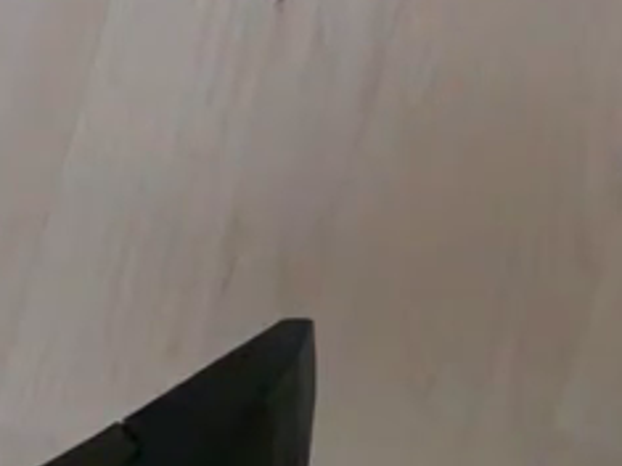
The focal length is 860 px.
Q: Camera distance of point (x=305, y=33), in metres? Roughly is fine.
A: I'd estimate 0.14 metres.
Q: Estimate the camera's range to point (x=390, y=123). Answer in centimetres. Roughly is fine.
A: Roughly 14 centimetres.
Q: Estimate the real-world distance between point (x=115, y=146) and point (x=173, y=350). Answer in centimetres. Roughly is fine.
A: Around 4 centimetres, point to point.
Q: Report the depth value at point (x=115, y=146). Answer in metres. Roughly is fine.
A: That's 0.15 metres.
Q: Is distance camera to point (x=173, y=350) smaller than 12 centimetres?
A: Nope.
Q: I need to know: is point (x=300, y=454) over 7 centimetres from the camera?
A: Yep.
